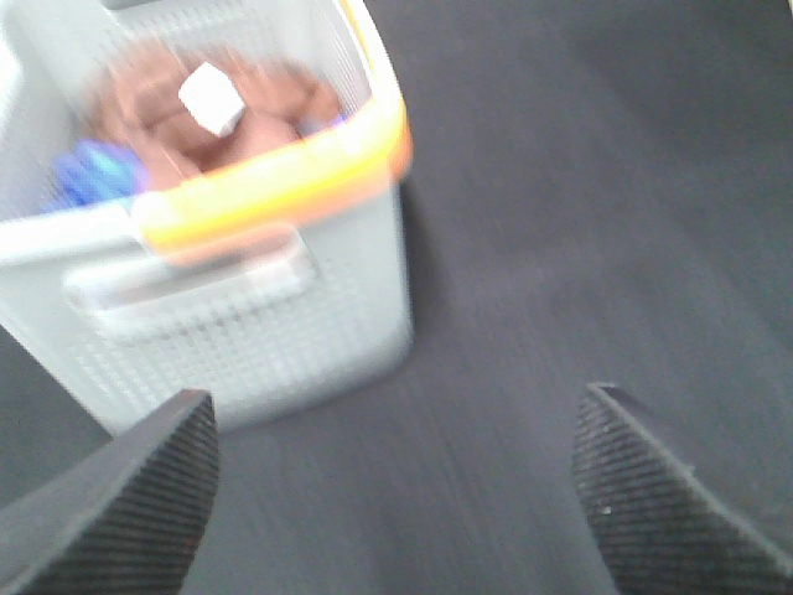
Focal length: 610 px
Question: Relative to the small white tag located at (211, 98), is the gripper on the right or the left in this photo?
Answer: right

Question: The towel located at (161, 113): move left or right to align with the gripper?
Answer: right

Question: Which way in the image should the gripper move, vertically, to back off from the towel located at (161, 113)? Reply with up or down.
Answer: down

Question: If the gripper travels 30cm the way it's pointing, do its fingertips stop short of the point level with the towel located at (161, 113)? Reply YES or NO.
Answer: YES

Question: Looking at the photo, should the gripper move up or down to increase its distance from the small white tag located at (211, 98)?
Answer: down

